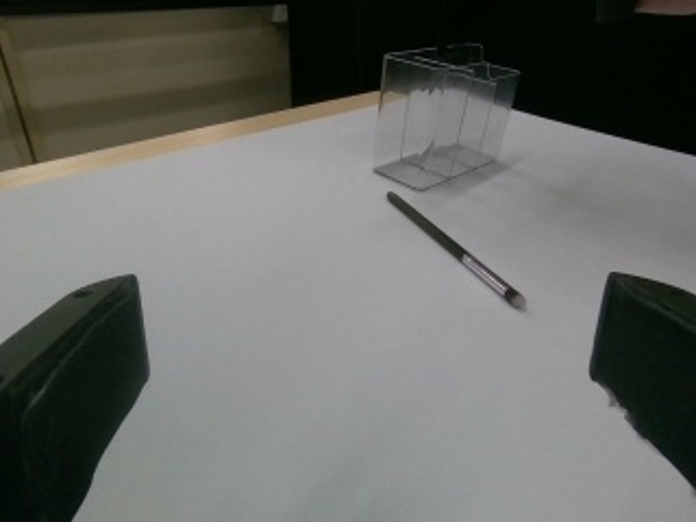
The estimated distance from the organizer located at x=444, y=116 to the pencil located at x=455, y=249 is 4.7 inches.
Measured in 3D, the distance from the spot at pixel x=283, y=220 to the spot at pixel x=620, y=42 is 31.6 inches.
Relative to the camera, the pencil located at x=455, y=249 sits at a depth of 12.7 inches.
Behind the spot at pixel x=70, y=492, at a greater camera distance, sits the organizer located at x=444, y=116, by 12.3 inches.
